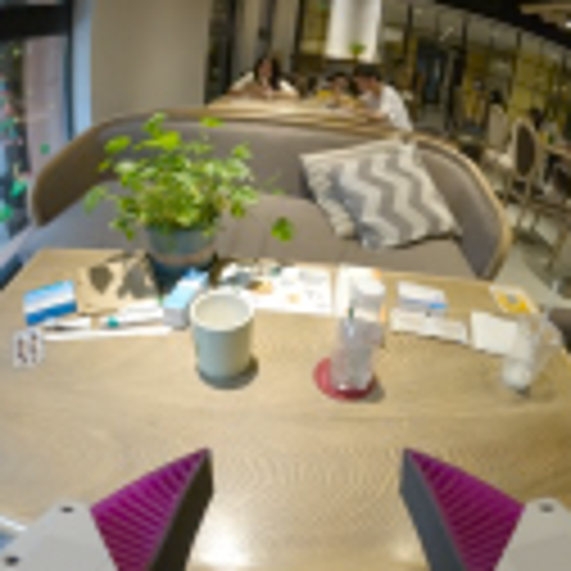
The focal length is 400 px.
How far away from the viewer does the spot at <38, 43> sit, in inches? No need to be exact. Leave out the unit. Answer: 49
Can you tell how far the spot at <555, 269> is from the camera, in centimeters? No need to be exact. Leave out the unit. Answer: 252
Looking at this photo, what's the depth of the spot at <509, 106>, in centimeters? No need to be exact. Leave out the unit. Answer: 524
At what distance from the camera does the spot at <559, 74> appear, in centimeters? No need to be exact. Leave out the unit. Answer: 471
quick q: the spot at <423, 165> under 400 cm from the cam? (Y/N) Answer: Y
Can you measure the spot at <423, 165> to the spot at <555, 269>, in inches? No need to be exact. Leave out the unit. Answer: 72
